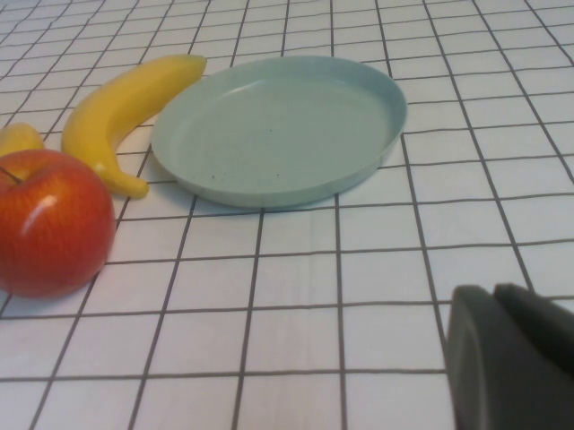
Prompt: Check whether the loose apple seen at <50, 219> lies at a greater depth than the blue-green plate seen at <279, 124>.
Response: no

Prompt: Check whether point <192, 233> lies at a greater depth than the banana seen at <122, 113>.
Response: no

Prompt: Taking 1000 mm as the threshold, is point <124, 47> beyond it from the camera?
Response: no

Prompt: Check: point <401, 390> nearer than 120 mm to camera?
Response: no

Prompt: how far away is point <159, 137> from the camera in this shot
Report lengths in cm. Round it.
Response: ~40 cm

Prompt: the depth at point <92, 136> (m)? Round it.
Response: ~0.38 m

